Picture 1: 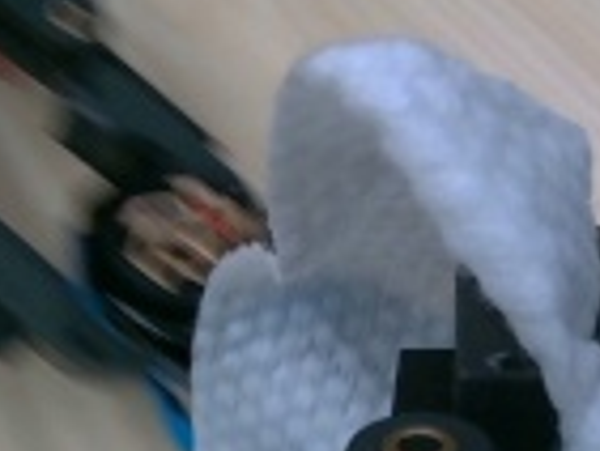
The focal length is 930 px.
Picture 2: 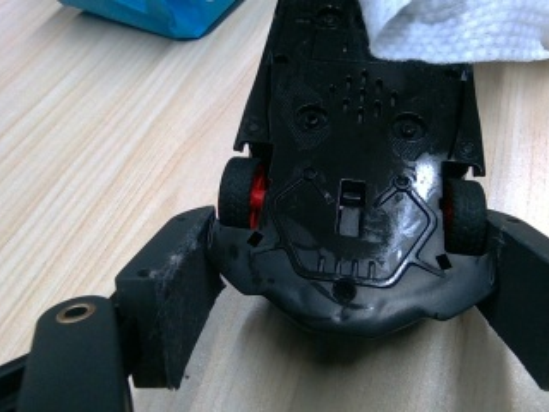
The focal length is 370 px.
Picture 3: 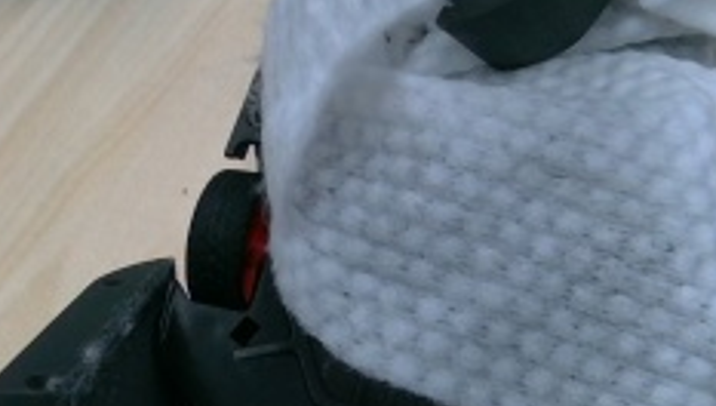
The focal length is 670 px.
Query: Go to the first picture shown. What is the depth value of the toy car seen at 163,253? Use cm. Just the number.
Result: 15.0
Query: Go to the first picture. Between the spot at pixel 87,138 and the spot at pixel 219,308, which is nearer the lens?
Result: spot at pixel 219,308
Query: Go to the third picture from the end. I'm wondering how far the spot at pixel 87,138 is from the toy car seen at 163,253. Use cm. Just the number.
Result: 2.4
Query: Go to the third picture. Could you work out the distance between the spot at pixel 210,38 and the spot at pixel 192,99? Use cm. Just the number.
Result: 2.0
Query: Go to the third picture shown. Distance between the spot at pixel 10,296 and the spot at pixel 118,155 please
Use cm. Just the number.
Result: 3.7
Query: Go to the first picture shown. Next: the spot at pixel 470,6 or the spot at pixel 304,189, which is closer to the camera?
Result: spot at pixel 304,189
